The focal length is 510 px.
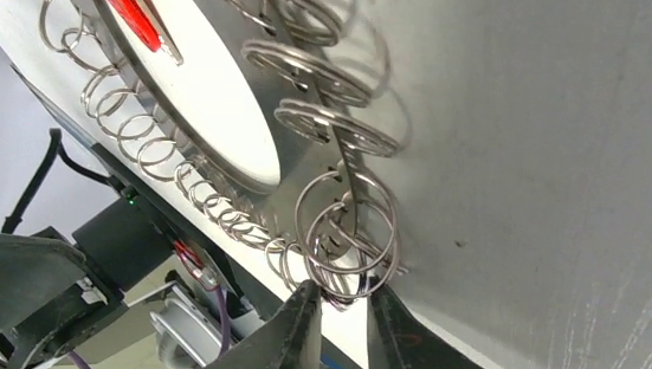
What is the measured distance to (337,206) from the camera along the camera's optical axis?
0.436ft

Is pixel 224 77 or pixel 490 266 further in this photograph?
pixel 224 77

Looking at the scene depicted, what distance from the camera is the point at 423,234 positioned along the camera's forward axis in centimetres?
11.1

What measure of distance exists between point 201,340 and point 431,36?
0.711 metres

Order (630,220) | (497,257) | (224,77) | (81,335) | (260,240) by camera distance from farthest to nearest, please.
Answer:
(81,335) > (260,240) > (224,77) > (497,257) > (630,220)

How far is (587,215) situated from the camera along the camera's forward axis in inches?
2.73

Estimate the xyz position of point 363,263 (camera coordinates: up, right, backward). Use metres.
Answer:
(-0.022, 0.010, -0.137)

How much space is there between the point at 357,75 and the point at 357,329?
0.141m

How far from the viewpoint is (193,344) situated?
0.714m

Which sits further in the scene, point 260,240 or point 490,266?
point 260,240

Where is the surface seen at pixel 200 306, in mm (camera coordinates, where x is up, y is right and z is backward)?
(-177, -180, -732)

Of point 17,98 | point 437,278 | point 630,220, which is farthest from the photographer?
point 17,98

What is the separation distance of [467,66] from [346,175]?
0.052m

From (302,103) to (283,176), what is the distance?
0.048 m

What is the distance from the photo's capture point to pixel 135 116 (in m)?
0.258

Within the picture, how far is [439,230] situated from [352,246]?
0.041m

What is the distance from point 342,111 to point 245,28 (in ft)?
0.096

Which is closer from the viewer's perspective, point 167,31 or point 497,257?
point 497,257

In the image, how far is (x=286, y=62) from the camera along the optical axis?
106 millimetres

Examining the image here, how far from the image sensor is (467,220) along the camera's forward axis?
0.307 feet

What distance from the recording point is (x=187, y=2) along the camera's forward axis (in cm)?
12.6

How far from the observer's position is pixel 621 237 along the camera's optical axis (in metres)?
0.067

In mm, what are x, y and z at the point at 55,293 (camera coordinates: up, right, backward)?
(-46, -113, -214)
